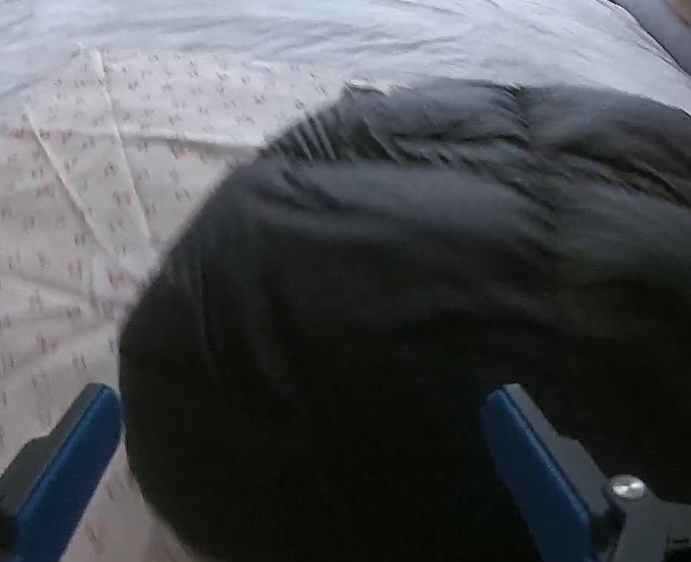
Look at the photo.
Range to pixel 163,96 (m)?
Around 0.474 metres.
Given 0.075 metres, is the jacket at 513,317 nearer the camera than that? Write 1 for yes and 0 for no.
0
